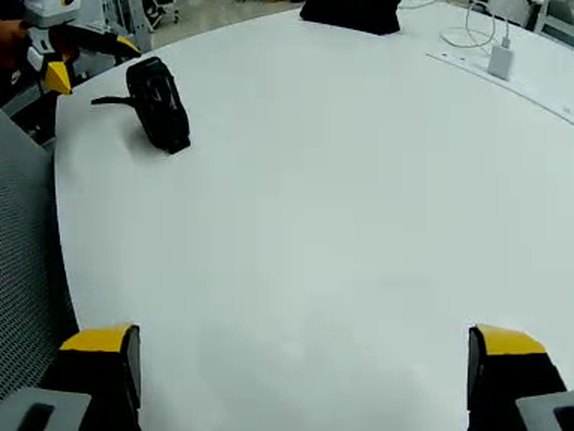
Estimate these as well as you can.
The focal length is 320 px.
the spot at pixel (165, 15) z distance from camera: 346.5 cm.
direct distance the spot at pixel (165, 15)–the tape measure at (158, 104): 436.1 cm.
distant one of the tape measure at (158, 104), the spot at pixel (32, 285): The tape measure at (158, 104).
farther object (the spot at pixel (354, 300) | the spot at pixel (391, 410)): The spot at pixel (354, 300).
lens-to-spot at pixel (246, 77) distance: 42.3 cm.
